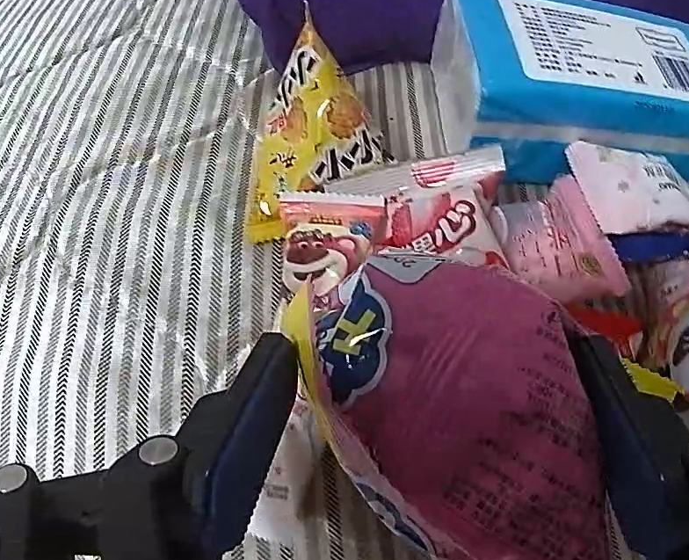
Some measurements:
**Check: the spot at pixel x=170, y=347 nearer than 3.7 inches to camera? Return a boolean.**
False

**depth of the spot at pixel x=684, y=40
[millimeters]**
226 millimeters

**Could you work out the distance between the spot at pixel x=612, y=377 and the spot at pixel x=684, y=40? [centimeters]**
23.8 centimeters

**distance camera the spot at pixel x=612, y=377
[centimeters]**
9.1 centimeters

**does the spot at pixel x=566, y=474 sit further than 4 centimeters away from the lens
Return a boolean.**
True

